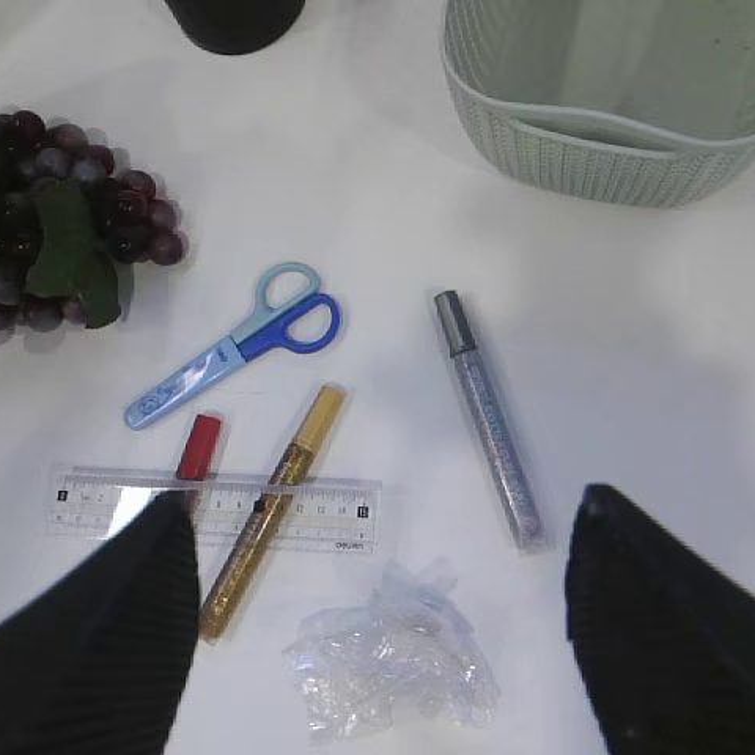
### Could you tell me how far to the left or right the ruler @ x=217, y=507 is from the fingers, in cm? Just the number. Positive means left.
7.4

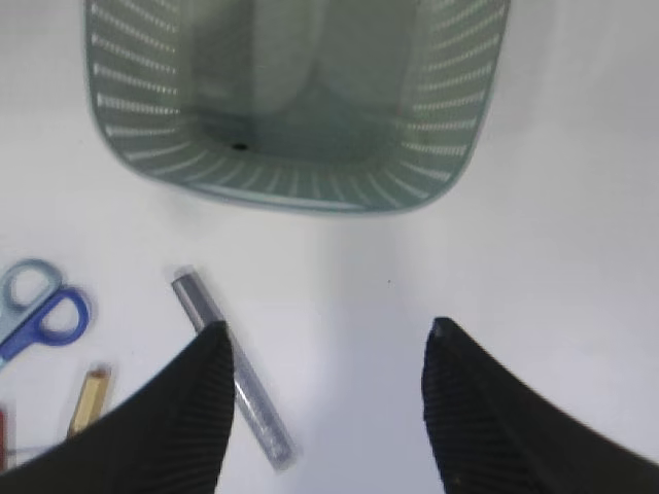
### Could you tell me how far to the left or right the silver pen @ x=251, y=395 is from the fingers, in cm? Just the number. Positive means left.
4.1

